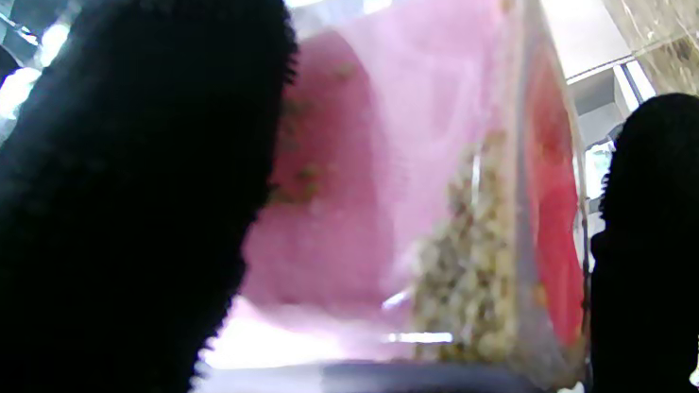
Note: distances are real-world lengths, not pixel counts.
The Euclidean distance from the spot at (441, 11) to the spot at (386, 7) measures 1.0 cm.
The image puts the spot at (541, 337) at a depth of 7.5 cm.
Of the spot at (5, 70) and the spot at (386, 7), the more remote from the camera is the spot at (5, 70).
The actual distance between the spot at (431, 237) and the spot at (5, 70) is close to 14.8 cm.
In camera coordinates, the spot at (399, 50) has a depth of 8.7 cm.
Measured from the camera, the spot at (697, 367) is 9.2 cm away.
